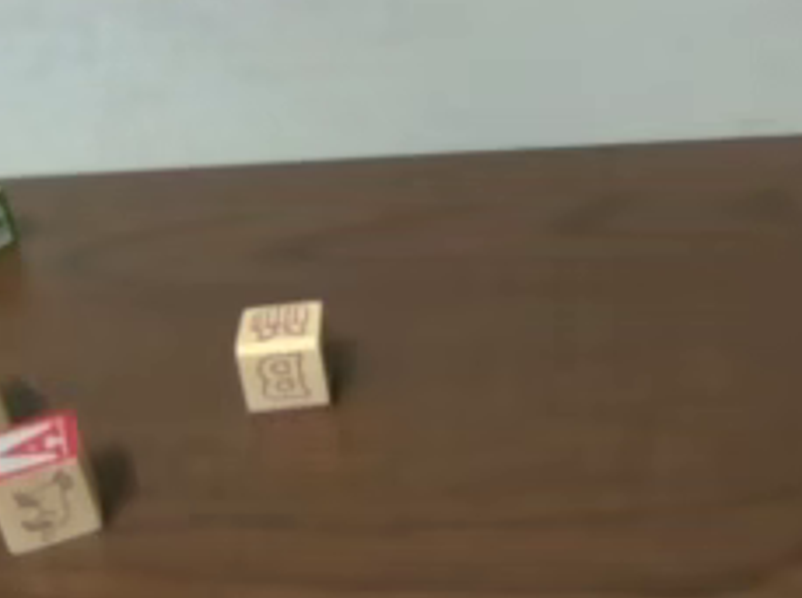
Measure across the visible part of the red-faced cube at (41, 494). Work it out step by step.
Physical size ≈ 4.0 cm
Edges: (23, 425), (54, 544)
Apparent size = √((54 − 23)² + (544 − 425)²) = 123 px
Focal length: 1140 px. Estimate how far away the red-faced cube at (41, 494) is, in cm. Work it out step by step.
Depth = focal length × physical size / apparent size = 1140 × 4.0 / 123 = 37.1 cm
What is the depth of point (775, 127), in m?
0.60
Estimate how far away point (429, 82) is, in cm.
59.6
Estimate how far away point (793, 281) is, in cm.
47.6
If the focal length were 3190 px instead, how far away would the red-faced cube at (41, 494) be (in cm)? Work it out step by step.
Depth = focal length × physical size / apparent size = 3190 × 4.0 / 123 = 103.7 cm
